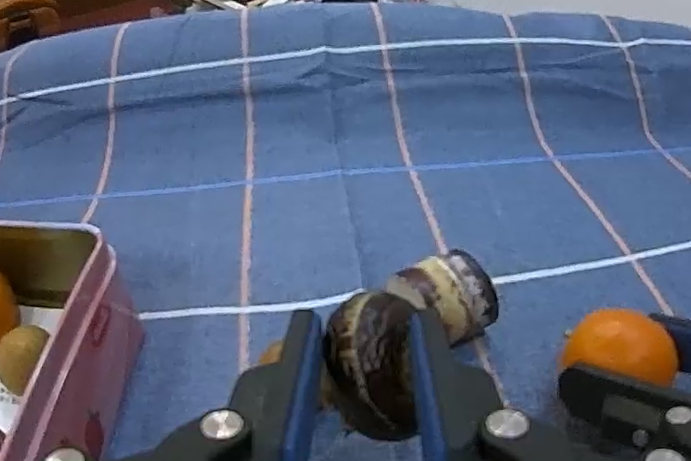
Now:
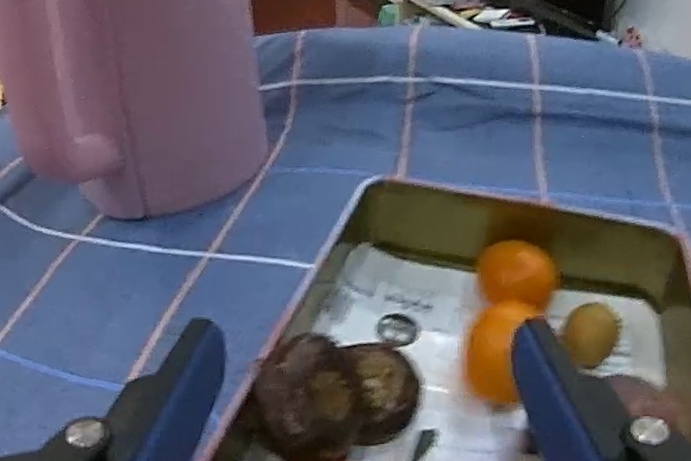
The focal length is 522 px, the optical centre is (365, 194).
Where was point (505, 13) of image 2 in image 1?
out of view
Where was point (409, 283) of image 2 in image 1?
out of view
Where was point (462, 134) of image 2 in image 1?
[43, 147]
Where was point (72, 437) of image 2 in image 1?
on the gripper
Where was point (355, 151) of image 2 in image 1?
out of view
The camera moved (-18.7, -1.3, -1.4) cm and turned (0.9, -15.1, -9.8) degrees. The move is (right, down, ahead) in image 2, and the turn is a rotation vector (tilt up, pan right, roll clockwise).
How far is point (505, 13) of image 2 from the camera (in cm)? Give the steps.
In image 1: out of view, so can't triangulate
Depth by eye ≈ 184.3 cm
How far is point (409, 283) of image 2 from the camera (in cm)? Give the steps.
In image 1: out of view, so can't triangulate
Depth by eye ≈ 24.5 cm
